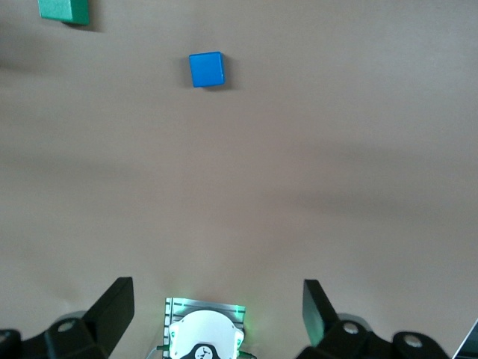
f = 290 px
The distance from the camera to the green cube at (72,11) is 16.8 inches.
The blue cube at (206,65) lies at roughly 17.8 inches from the camera.
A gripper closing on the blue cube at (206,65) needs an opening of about 2.0 inches.
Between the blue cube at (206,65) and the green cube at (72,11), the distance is 8.3 inches.
